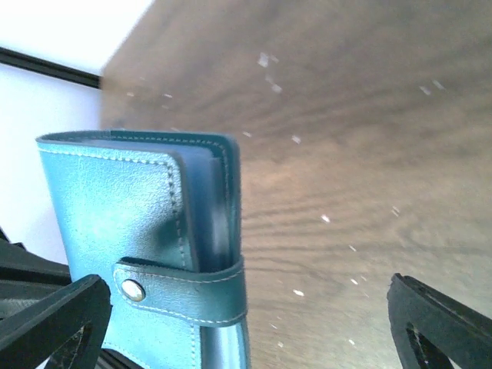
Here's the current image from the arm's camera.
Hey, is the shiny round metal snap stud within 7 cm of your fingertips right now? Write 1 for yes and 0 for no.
1
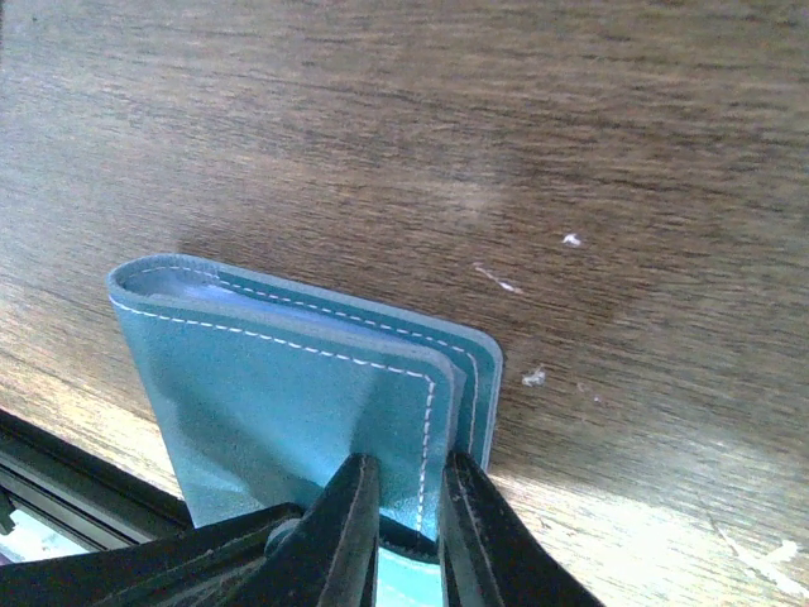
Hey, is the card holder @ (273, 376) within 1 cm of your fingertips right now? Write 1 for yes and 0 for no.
0
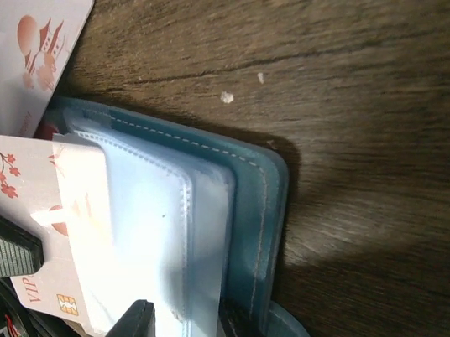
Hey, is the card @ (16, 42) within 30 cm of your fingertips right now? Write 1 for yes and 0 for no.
1
